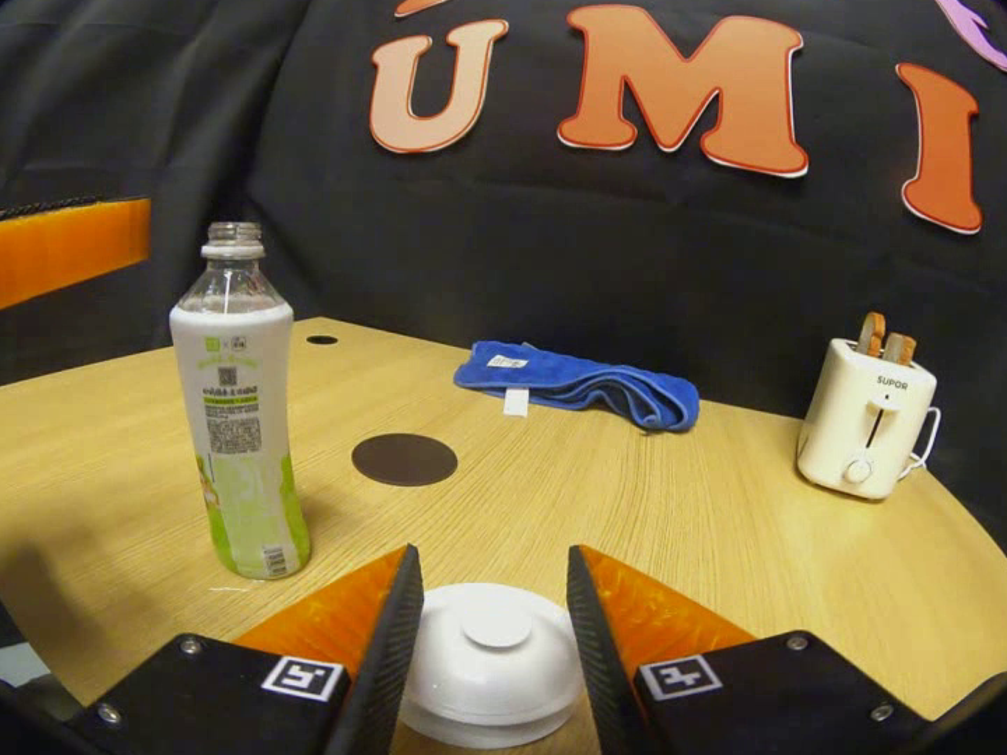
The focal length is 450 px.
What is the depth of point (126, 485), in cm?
25.7
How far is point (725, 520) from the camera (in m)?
0.317
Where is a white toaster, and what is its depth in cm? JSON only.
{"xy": [865, 418], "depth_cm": 32.0}
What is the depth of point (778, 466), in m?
0.416
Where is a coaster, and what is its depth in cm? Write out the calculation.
Pixel: (404, 459)
Endpoints: (353, 459), (458, 459)
Size in the image = 458 − 353 = 105 px
Physical size ≈ 9.6 cm
Depth = focal length × physical size / size in the image = 450 × 9.6 / 105 = 41.1 cm
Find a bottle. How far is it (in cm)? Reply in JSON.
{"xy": [238, 404], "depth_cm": 17.1}
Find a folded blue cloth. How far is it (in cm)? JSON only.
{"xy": [578, 383], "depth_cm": 58.7}
